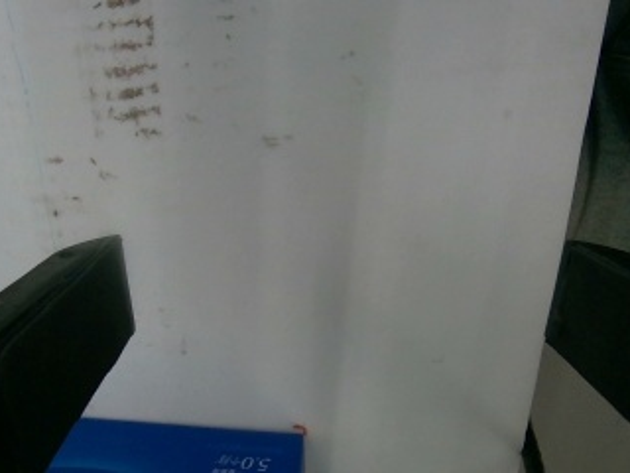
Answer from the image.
Operator: Can you tell me whether the spot at (564, 334) or the spot at (62, 426) is closer to the camera? Format: JSON
Robot: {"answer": "spot at (62, 426)"}
Operator: So how far away from us is the spot at (213, 314) in this picture (inches)? No need to be exact. Format: JSON
Robot: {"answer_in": 10}
Operator: Give the depth of the spot at (73, 190) relative to the camera. Use inches. No need to be exact. Format: JSON
Robot: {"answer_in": 10}
